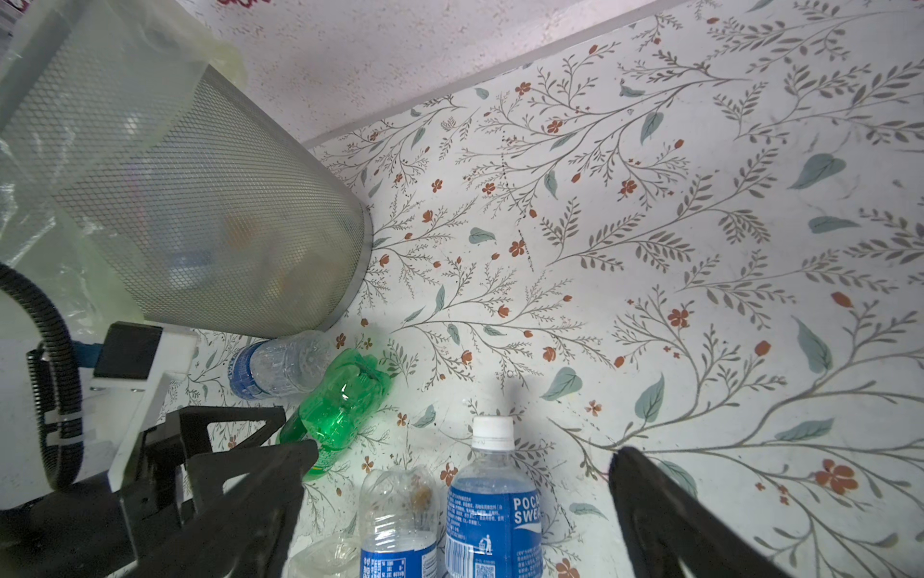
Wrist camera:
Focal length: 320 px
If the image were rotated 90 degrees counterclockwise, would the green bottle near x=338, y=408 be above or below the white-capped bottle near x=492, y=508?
below
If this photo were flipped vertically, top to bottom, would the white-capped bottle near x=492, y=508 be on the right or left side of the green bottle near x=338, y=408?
right
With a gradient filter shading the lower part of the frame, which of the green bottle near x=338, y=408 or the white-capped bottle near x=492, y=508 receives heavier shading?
the white-capped bottle
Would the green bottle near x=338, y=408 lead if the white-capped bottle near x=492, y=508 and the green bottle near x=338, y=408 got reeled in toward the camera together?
no
